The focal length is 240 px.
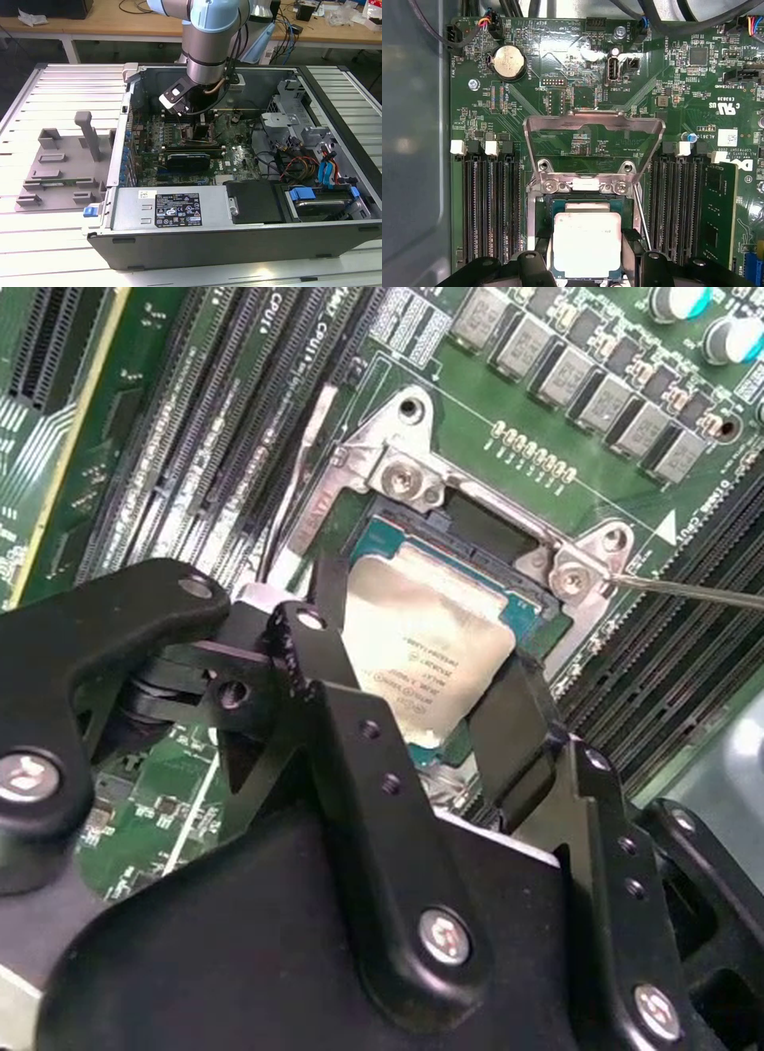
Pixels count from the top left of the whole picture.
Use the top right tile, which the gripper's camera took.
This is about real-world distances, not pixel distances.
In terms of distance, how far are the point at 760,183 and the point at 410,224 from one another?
218 millimetres

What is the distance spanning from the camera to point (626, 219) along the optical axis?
0.522 ft

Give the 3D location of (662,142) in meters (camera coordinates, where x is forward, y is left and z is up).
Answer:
(0.141, -0.054, 0.002)

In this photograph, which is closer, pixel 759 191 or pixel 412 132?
pixel 412 132

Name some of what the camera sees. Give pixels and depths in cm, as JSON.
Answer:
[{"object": "cpu", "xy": [587, 242], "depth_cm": 14.6}]

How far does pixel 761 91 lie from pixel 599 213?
13.5 cm

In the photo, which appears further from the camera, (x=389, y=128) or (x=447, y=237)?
(x=447, y=237)

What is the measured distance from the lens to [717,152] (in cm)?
13.8

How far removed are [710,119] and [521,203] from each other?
138 mm

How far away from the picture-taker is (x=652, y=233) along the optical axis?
159 millimetres

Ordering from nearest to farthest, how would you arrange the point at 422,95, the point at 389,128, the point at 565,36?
the point at 389,128
the point at 422,95
the point at 565,36

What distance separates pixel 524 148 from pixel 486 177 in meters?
0.031

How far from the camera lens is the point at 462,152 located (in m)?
0.141

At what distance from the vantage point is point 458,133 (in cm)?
15.7

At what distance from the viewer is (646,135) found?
158 millimetres

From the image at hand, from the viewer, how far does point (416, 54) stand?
0.126 meters

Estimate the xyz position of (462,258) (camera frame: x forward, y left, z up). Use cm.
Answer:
(16.0, 7.5, -7.7)

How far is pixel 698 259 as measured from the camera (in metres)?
0.101
